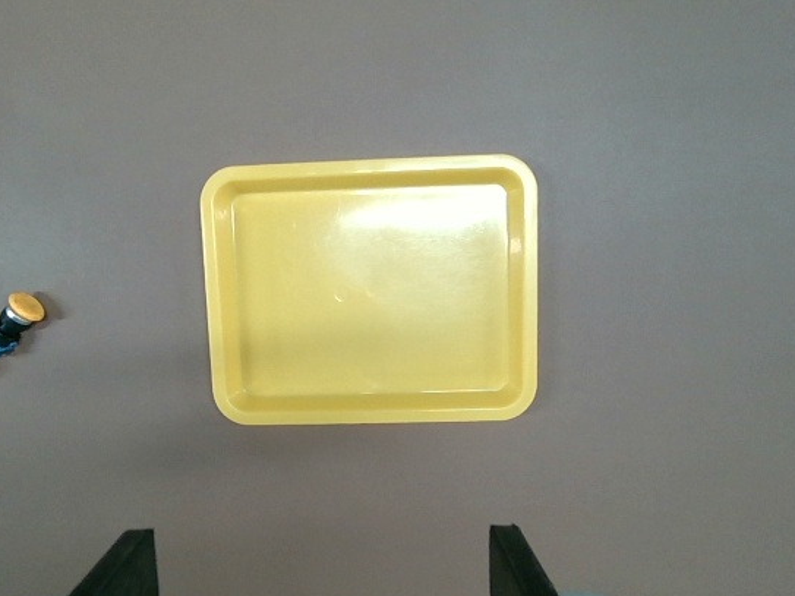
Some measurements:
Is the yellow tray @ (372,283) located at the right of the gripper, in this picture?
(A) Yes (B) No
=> A
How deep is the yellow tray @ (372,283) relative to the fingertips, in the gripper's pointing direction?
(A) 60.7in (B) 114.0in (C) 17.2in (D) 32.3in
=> C
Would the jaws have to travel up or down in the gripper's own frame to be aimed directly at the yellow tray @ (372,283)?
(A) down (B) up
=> B
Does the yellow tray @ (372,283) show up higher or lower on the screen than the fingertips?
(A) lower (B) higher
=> B
